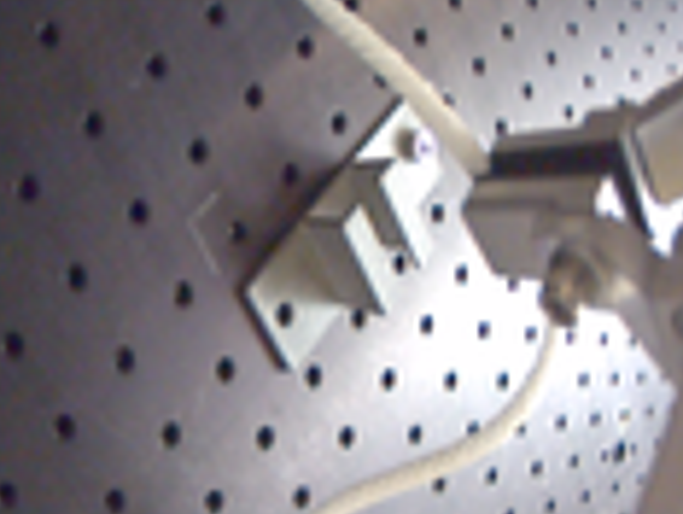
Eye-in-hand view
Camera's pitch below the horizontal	55 degrees
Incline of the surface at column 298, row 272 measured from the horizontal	3 degrees
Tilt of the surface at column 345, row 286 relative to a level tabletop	89 degrees
